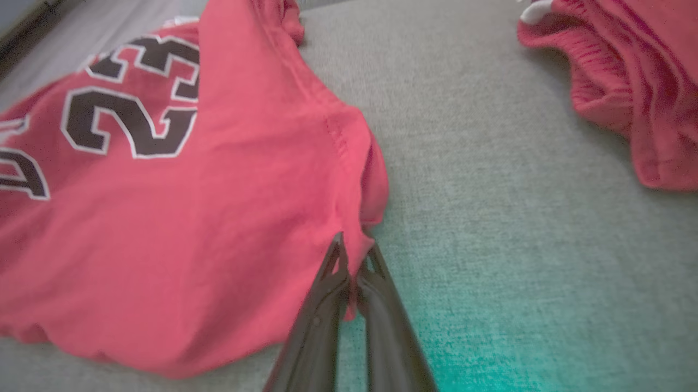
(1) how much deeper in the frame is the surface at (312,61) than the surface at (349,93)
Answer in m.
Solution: 0.023 meters
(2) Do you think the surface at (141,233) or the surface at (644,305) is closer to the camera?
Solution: The surface at (644,305)
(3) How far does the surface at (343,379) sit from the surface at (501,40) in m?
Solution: 0.200 meters
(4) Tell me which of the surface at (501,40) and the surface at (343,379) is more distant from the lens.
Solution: The surface at (501,40)
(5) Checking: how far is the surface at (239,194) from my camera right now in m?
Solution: 0.107 meters
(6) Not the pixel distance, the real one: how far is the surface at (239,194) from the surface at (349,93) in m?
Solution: 0.089 meters
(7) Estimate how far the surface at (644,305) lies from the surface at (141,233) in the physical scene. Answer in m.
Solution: 0.202 meters
